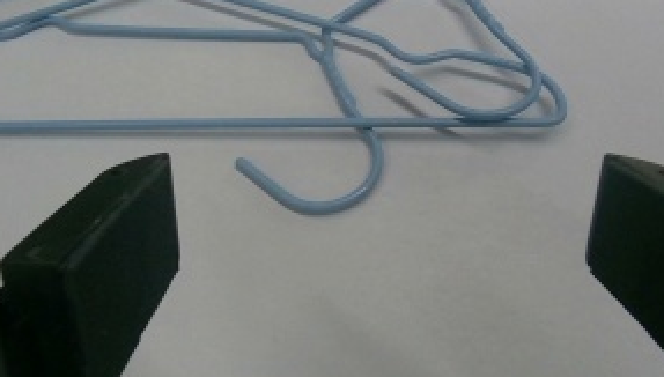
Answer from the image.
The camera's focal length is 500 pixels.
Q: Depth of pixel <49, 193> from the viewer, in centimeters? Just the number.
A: 21.3
